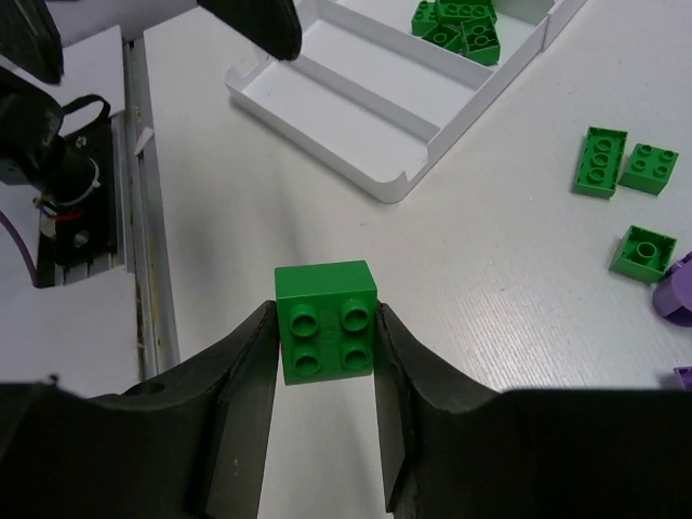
lens-to-square green brick at <325, 320> distance - 135 mm
the square green brick at <325, 320> distance from point <44, 279> - 465 mm
point <514, 320> distance to camera - 339 mm
point <60, 456> camera depth - 39 mm
distance point <514, 320> to point <479, 58> - 272 mm
point <44, 279> camera distance - 465 mm
depth difference (point <131, 89> farther than point <236, 185>) - 121 mm
